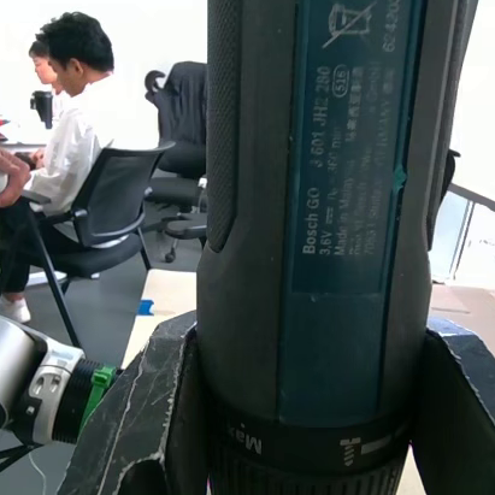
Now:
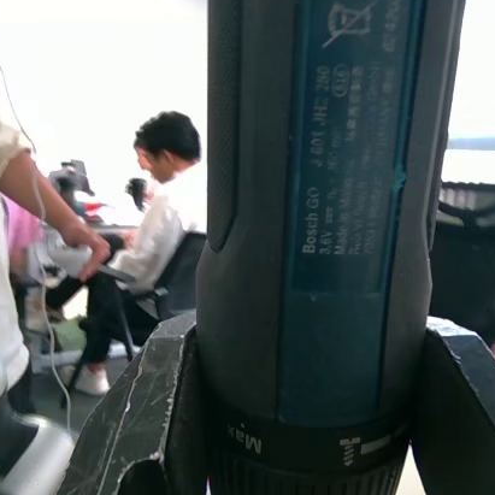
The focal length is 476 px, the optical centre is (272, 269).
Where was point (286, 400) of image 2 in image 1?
on the gripper
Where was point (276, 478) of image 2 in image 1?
on the gripper
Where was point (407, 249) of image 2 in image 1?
on the gripper
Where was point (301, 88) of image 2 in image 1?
on the gripper
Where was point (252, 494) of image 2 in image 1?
on the gripper
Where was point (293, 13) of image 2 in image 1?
on the gripper
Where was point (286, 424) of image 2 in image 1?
on the gripper
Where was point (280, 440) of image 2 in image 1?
on the gripper
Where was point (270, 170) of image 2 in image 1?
on the gripper
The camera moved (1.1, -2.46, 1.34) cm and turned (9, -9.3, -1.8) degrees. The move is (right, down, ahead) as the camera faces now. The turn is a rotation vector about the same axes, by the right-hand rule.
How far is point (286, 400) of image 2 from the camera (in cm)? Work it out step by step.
In image 1: it moves with the camera, so can't triangulate
Depth ≈ 7.0 cm
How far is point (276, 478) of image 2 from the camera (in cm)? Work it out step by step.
In image 1: it moves with the camera, so can't triangulate
Depth ≈ 7.5 cm
